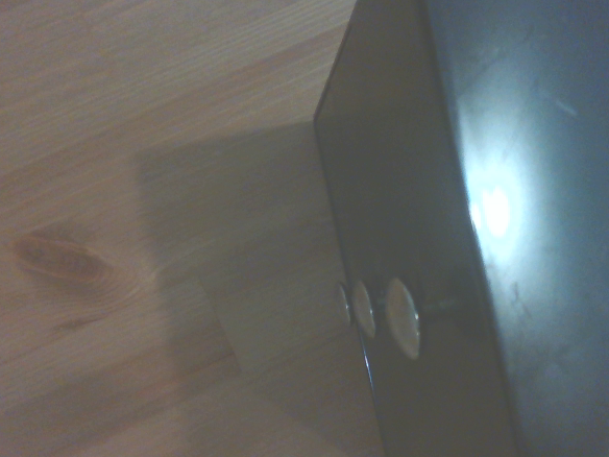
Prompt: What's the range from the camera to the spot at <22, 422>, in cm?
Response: approximately 26.2 cm

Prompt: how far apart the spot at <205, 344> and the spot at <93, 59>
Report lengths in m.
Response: approximately 0.133 m

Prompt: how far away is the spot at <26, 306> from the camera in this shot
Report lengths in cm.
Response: approximately 26.7 cm

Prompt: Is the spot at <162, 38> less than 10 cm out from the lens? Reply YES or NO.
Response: NO

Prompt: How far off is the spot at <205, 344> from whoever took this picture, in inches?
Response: approximately 10.7 in

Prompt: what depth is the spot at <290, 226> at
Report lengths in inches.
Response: approximately 11.0 in

